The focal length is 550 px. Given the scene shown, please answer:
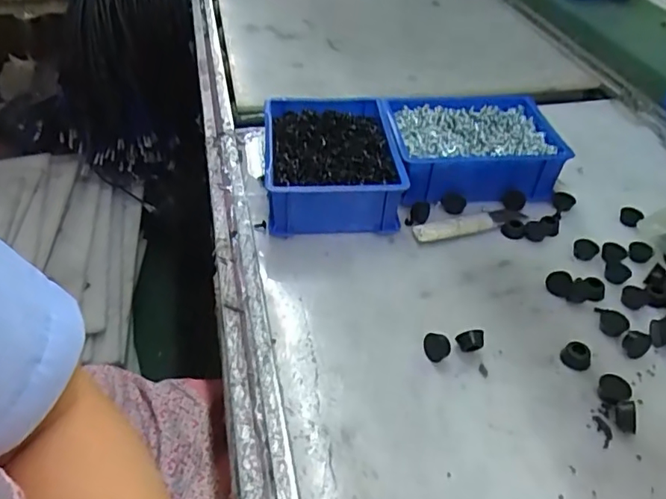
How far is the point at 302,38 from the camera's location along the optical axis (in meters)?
0.897

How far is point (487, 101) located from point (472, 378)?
379 millimetres

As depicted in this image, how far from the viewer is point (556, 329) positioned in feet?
1.648

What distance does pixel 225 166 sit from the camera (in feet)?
2.192

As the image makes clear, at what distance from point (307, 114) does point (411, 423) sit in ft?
1.216

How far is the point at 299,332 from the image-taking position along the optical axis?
495 millimetres

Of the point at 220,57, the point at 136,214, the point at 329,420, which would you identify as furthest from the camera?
the point at 136,214

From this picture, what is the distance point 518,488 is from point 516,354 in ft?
0.395

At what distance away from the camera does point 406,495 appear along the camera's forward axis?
0.392 meters

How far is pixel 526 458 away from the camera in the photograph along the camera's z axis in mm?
411

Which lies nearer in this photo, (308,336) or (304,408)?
(304,408)

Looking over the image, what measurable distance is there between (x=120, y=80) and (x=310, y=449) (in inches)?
35.30

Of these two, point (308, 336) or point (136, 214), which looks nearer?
point (308, 336)

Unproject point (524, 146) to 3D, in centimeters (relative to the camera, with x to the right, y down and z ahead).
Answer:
(22.5, -12.1, 64.7)

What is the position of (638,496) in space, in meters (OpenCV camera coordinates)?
(0.218, 0.176, 0.393)

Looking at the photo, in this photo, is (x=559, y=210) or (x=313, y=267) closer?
(x=313, y=267)

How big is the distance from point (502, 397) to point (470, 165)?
260 millimetres

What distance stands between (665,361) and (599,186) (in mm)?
270

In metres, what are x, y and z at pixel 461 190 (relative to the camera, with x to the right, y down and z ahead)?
(0.146, -0.068, 0.629)

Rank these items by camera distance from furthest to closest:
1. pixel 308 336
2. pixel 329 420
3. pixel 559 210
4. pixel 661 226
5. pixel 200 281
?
pixel 200 281, pixel 559 210, pixel 661 226, pixel 308 336, pixel 329 420

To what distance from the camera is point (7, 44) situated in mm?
1459

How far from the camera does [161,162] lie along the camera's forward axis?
1.246m

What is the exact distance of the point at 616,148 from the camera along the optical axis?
0.746 m
